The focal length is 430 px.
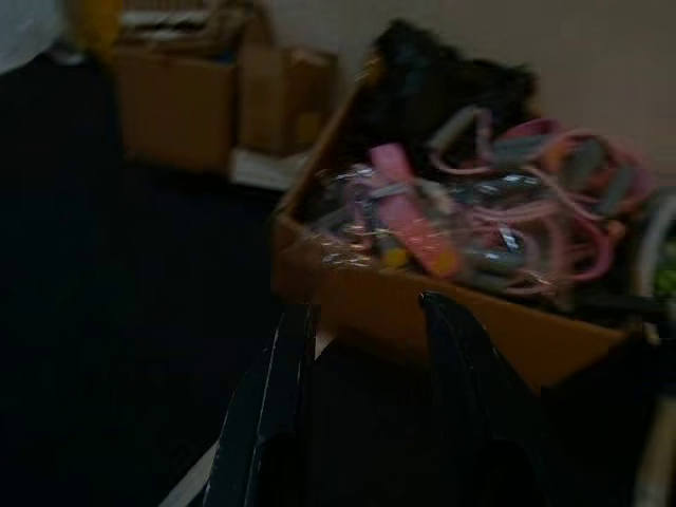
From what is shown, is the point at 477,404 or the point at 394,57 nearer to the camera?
the point at 477,404

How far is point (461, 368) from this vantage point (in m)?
0.078

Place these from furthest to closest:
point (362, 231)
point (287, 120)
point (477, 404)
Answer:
point (287, 120) → point (362, 231) → point (477, 404)

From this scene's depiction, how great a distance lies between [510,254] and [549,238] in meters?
0.064

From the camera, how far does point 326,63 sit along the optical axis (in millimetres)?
937

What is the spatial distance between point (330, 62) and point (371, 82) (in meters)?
0.210

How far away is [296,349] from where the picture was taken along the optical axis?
3.25 inches

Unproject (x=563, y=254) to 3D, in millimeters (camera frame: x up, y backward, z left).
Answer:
(-10, -606, -312)

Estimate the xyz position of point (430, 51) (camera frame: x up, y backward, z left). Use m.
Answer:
(0.327, -0.722, -0.150)

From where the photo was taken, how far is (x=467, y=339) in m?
0.083

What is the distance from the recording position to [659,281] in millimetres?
643

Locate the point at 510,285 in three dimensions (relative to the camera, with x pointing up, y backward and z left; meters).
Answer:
(-0.053, -0.598, -0.235)

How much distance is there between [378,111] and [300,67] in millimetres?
233

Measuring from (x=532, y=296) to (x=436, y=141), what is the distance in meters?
0.288

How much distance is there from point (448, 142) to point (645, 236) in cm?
32.5

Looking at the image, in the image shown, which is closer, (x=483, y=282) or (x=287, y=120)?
(x=483, y=282)

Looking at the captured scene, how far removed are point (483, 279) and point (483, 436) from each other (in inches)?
22.08

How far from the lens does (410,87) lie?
2.375 feet

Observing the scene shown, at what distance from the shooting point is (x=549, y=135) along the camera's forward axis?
0.635 metres

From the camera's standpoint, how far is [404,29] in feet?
2.400

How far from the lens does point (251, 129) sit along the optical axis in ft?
3.103

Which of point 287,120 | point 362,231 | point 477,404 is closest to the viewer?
point 477,404

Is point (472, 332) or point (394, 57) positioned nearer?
point (472, 332)
